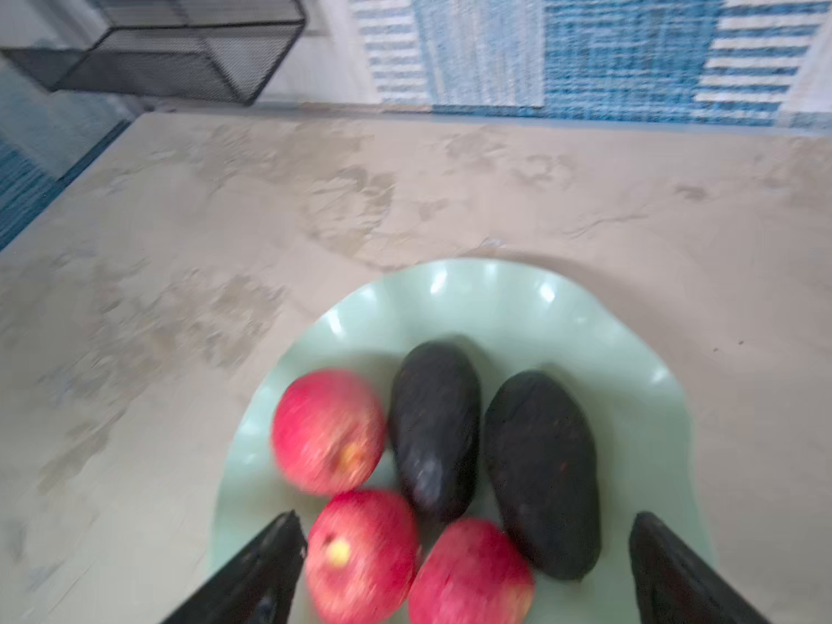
### Does the hand's line of travel pass the dark avocado at (539, 450) at a distance of 0.041 m or less? Answer in JSON.
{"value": false}

### Give the up/down error between the gripper's forward axis and the red apple at (473, 586), measured in the wrist camera view. Answer in m. Answer in JSON. Positive means up.
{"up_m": -0.073}

### Figure out whether the fruit bowl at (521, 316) lies left or right of the hand. Answer in JSON.
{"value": "right"}

